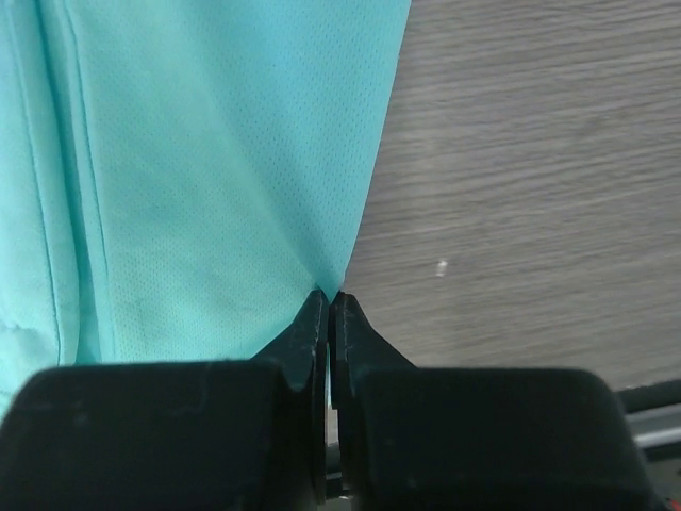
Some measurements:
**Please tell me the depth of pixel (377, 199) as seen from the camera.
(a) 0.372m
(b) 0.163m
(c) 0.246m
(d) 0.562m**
(b)

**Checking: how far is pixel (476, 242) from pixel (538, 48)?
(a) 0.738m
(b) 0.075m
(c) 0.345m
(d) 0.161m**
(b)

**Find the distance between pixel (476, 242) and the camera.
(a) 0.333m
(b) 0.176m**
(b)

